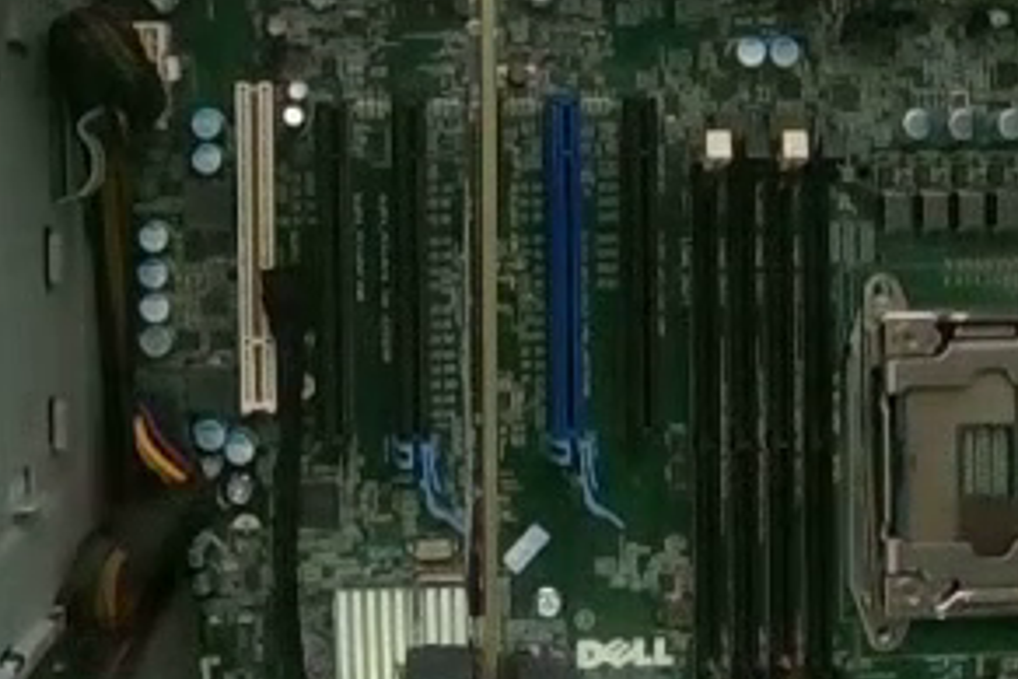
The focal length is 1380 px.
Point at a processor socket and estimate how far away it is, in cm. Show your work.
Position in the image: (984, 414)
Edge pixels: (980, 313), (989, 617)
Size in the image = sqrt((989 - 980)^2 + (617 - 313)^2) = 304 px
Real size ≈ 8.4 cm
Distance = focal length * real size / size in the image = 1380 * 8.4 / 304 = 38.1 cm
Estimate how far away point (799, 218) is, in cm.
37.6
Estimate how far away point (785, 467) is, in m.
0.377
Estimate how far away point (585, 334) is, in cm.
37.5
